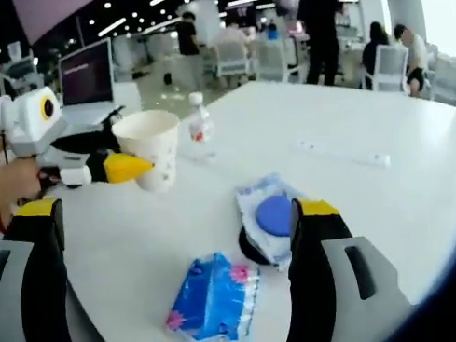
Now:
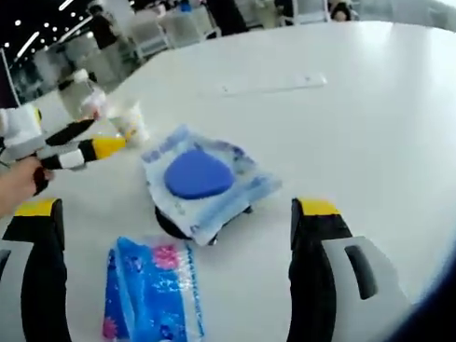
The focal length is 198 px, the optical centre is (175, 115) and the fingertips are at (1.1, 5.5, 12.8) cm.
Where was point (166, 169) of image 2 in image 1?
[257, 205]
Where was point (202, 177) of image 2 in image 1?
[286, 220]
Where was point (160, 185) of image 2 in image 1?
[252, 218]
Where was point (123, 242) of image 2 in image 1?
[219, 257]
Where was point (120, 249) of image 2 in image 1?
[216, 262]
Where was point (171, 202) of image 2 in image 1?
[260, 233]
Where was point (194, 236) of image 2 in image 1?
[278, 264]
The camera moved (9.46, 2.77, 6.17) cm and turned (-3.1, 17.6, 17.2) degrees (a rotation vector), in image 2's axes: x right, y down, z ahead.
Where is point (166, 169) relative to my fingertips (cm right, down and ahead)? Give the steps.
Same point in image 1: (257, 205)
Lens distortion: too large to triangulate
Estimated depth: about 28.3 cm
Right of the camera: about -1.3 cm
Down from the camera: about 7.9 cm
From the fingertips = (right, down, depth) - fingertips = (-1.3, 7.9, 28.3) - (1.1, 5.5, 12.8) = (-2.4, 2.4, 15.5) cm
If I closed now, would that point be between the fingertips? no
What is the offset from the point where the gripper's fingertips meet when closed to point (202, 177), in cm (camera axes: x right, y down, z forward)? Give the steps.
Same point in image 1: (286, 220)
Lens distortion: too large to triangulate
Estimated depth: about 23.1 cm
Right of the camera: about 3.3 cm
Down from the camera: about 7.5 cm
From the fingertips = (right, down, depth) - fingertips = (3.3, 7.5, 23.1) - (1.1, 5.5, 12.8) = (2.2, 2.0, 10.3) cm
If I closed now, would that point be between the fingertips? no
